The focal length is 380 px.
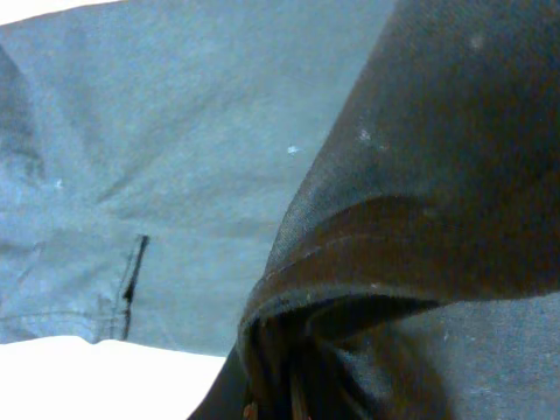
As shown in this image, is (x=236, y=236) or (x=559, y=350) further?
(x=236, y=236)

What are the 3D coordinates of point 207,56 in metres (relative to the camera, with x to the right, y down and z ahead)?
(-0.035, -0.074, 0.181)

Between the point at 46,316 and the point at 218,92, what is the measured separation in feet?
0.63

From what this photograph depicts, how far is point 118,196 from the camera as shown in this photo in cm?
21.5

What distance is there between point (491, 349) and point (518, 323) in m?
0.01

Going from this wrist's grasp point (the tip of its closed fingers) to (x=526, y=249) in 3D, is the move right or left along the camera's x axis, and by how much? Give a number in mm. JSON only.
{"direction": "right", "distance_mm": 82}

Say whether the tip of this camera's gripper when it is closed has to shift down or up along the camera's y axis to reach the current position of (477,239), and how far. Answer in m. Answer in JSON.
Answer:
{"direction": "up", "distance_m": 0.025}

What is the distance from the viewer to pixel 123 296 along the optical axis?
24.0cm

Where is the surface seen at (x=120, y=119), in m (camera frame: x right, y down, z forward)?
(-0.085, -0.048, 0.199)

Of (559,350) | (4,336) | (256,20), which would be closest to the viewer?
(559,350)

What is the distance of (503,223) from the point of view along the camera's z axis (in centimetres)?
12.4

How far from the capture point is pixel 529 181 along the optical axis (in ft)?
0.41

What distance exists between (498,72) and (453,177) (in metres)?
0.04

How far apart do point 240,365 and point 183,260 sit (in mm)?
161

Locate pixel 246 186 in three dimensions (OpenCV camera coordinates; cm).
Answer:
(-1.7, -1.2, 19.4)

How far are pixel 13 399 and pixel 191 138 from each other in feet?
1.14

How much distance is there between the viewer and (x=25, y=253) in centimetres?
26.1

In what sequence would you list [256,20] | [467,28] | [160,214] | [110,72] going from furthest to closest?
[160,214], [110,72], [256,20], [467,28]

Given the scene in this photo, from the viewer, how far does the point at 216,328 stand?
22.9cm

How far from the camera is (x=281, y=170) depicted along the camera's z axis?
7.24 inches

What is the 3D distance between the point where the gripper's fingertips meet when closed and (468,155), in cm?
8.8

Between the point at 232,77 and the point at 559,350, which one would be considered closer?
the point at 559,350

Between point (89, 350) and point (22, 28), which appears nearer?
point (22, 28)

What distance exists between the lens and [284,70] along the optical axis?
17.0 centimetres

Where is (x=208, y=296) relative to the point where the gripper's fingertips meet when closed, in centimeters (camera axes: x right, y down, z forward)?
(-4.1, 1.7, 13.0)

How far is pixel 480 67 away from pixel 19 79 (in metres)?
0.23

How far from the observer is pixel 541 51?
11.5 centimetres
